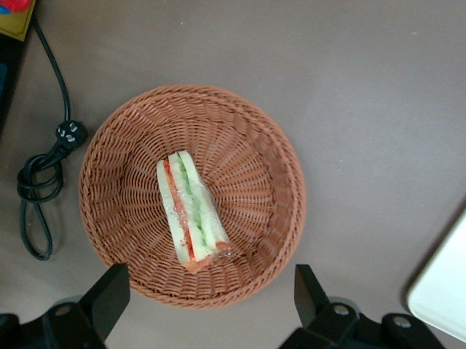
Prompt: how much do i slide the jaws over and up or down so they're lined up on the basket seen at (249, 174)
Response: You'd go 3.3 cm right and 1.9 cm up.

